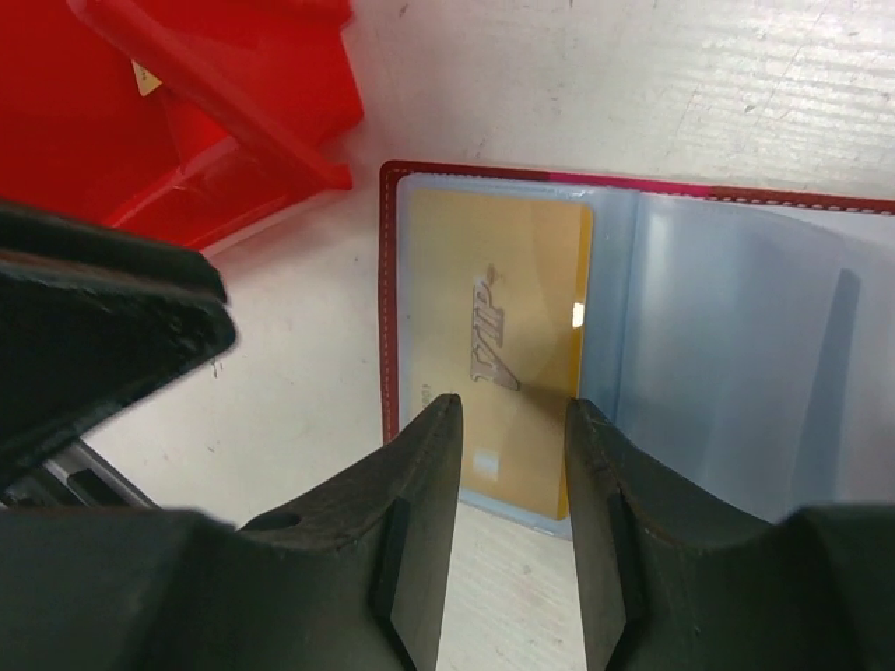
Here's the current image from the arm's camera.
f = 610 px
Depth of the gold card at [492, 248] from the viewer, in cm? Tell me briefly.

Maybe 15.8 cm.

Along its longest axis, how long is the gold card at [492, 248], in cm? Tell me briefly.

Maybe 8.6 cm.

